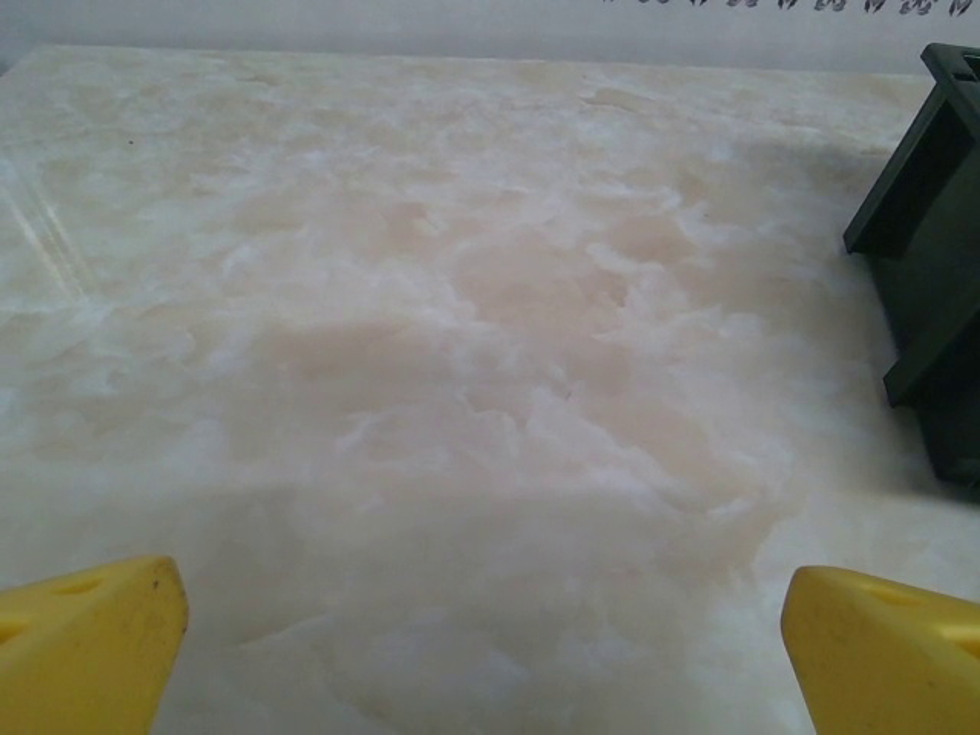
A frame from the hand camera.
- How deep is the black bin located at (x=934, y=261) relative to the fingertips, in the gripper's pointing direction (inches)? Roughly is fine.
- ~6 in
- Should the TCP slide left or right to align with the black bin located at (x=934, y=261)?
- Right
